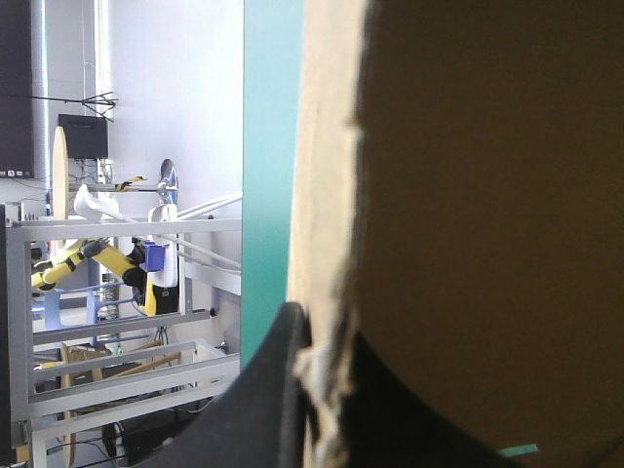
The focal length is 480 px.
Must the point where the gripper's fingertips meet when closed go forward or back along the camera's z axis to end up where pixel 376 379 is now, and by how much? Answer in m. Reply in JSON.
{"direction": "back", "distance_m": 0.039}

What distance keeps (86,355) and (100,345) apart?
491mm

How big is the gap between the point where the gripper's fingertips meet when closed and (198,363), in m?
2.434

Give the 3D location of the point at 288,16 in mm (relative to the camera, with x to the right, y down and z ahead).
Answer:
(-21, -200, 498)

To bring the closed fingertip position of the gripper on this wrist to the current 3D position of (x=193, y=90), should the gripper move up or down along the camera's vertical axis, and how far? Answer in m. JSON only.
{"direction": "up", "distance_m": 0.949}

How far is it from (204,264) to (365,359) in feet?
11.423

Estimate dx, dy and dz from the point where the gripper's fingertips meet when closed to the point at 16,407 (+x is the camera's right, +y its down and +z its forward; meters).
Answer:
(-1.048, 0.676, 1.624)

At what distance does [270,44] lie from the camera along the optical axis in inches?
21.12

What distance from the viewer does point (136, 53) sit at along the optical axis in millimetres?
4988

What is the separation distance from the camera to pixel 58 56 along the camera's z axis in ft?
16.622

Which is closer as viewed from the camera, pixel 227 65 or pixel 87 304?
pixel 227 65

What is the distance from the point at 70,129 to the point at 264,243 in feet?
17.078

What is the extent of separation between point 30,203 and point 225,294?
281.4 cm

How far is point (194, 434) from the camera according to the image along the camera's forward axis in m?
0.066

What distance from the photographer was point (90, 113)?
207.37 inches

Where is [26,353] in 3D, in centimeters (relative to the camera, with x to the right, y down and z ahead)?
(-103.6, 52.9, 179.5)

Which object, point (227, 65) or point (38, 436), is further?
point (227, 65)

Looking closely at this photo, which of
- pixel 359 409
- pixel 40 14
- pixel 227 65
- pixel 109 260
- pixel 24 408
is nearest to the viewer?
pixel 359 409

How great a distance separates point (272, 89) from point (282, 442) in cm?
50.3

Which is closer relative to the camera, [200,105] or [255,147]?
[255,147]

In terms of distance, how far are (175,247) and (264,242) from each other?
8.492ft

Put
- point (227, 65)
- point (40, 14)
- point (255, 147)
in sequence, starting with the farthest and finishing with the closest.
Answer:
point (40, 14) > point (227, 65) > point (255, 147)

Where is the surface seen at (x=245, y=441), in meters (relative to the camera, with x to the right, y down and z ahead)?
(-0.008, 0.030, 0.064)

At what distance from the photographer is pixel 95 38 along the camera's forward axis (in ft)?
17.344

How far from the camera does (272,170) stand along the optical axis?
54.0 cm

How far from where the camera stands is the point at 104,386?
2.012 m

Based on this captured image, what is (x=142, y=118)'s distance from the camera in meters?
4.815
